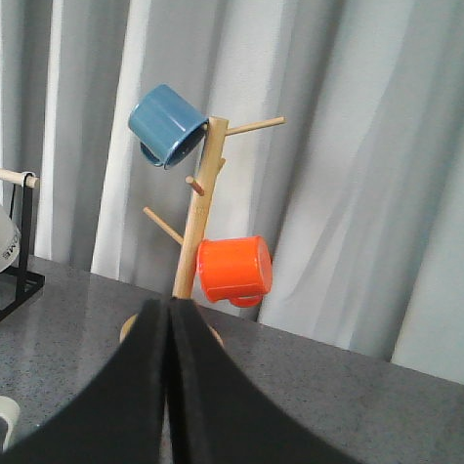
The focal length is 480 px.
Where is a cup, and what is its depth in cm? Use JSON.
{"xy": [164, 121], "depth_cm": 51.8}
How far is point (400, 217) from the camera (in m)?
0.622
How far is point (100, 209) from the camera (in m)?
0.747
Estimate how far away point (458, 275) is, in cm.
60.1
